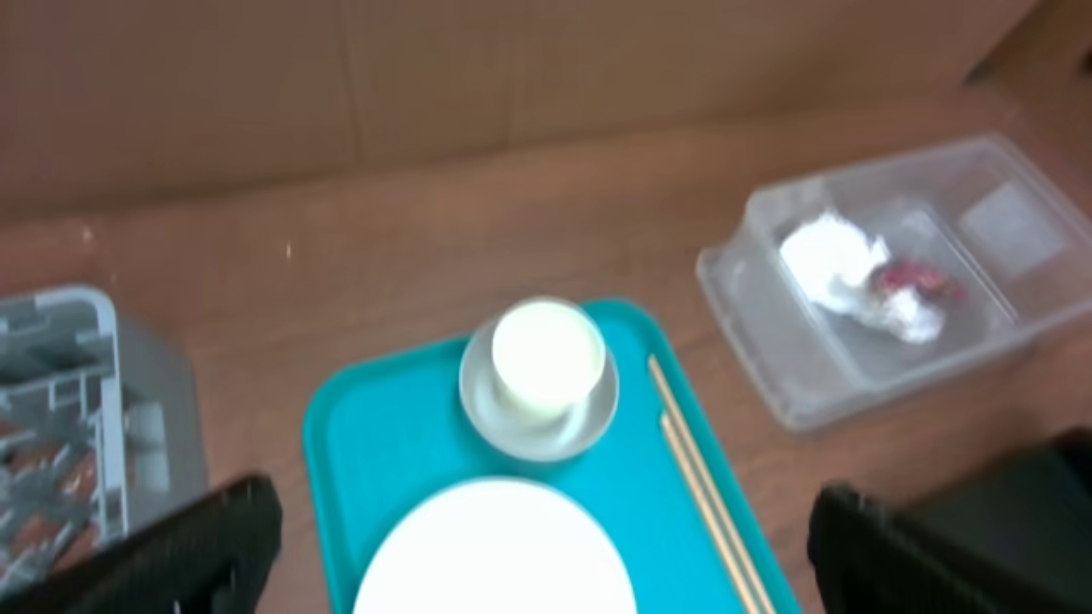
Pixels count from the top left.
Query: How far is it from the wooden chopstick @ (679, 440) over to the white plate @ (499, 548)? Answer in a sentence.
Result: The 3D distance between the wooden chopstick @ (679, 440) and the white plate @ (499, 548) comes to 0.169 meters.
Query: Would a 0.2 meters slot accommodate the cup widthwise? (Y/N)
Result: Y.
Query: the wooden chopstick @ (679, 440) or the white plate @ (499, 548) nearer to camera
Answer in a sentence.
Result: From the camera's viewpoint, the closer of the wooden chopstick @ (679, 440) and the white plate @ (499, 548) is the white plate.
Query: Depth reading at the cup? Tell me briefly.
Result: From the lens, the cup is about 0.380 meters away.
